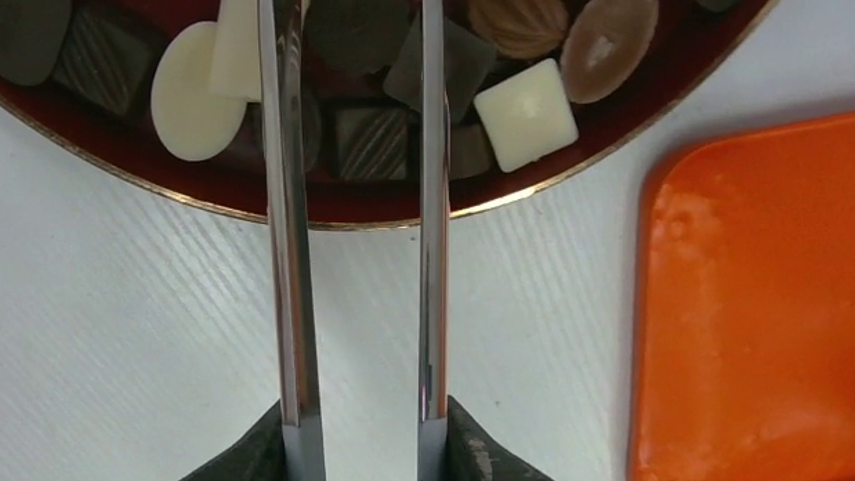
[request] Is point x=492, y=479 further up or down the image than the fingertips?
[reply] down
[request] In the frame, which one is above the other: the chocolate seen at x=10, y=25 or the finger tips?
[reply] the chocolate seen at x=10, y=25
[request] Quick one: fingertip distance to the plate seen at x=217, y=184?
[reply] 3.5 inches
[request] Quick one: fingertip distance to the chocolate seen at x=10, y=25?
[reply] 5.6 inches
